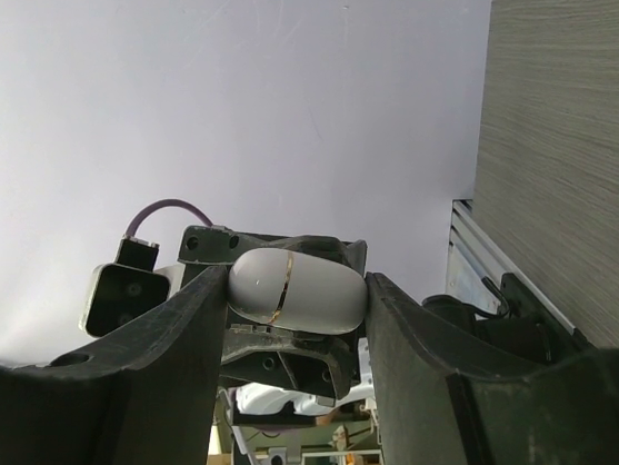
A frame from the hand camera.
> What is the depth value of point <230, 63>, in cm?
around 60.9 centimeters
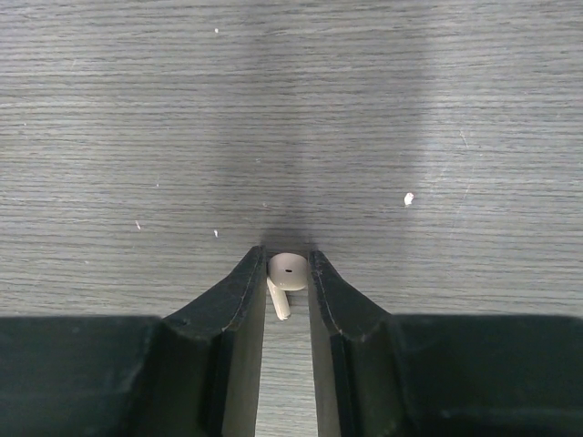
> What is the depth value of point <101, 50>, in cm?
around 13.4 centimeters
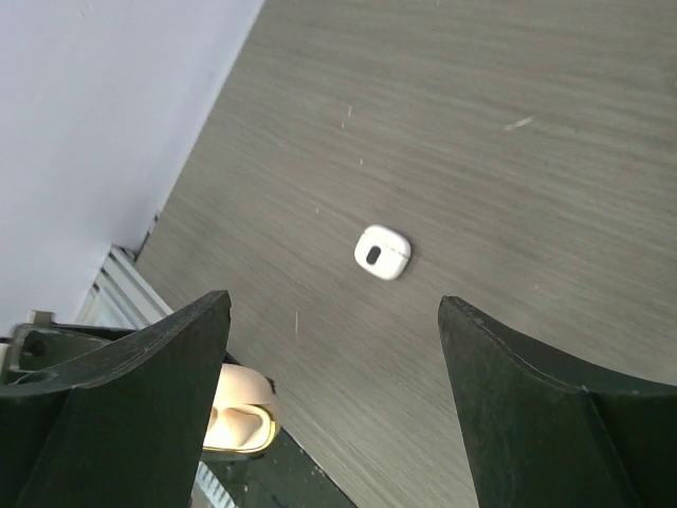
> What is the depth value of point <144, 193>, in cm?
around 66.7 centimeters
